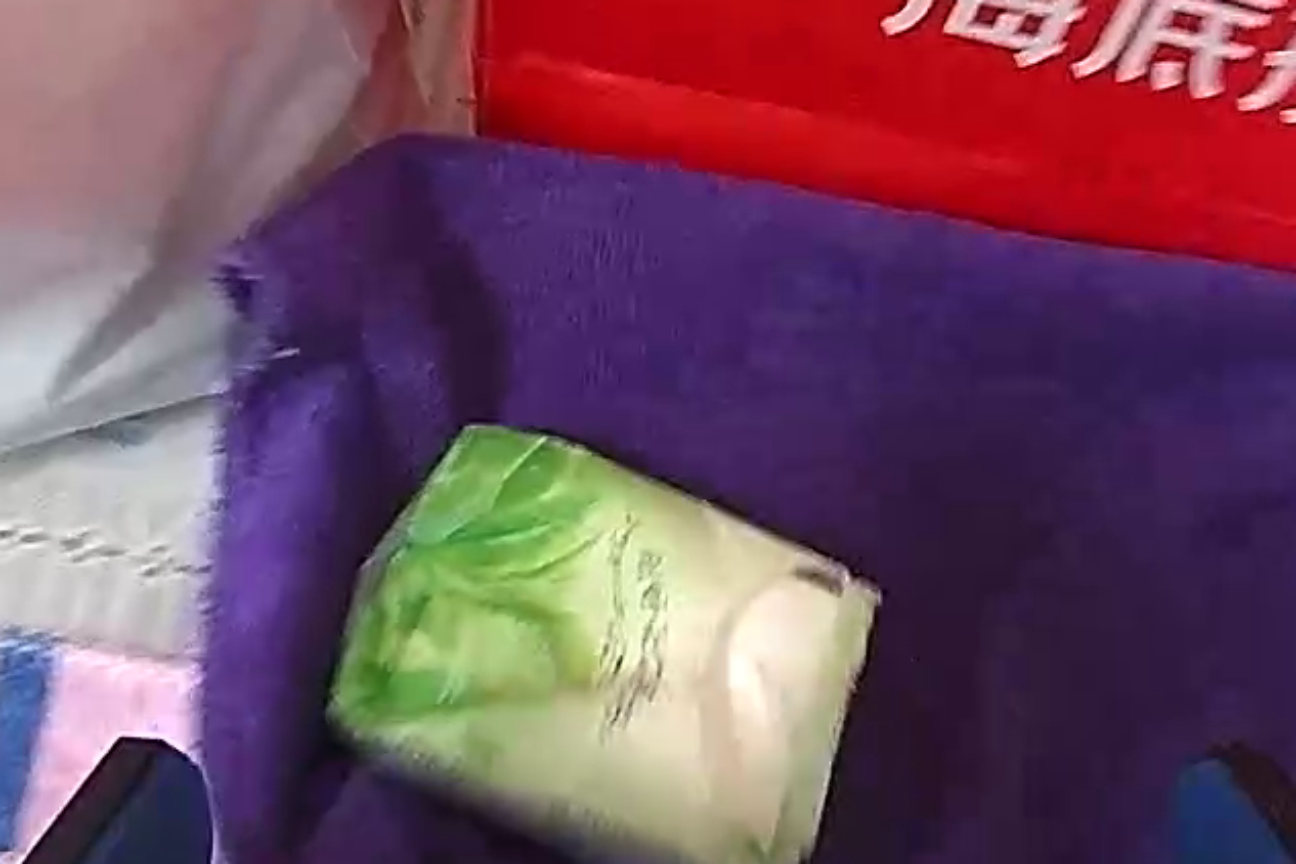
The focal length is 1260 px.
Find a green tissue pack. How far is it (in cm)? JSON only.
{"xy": [629, 670], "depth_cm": 18.6}
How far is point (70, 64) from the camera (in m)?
0.150
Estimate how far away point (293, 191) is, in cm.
21.1
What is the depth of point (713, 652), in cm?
18.9
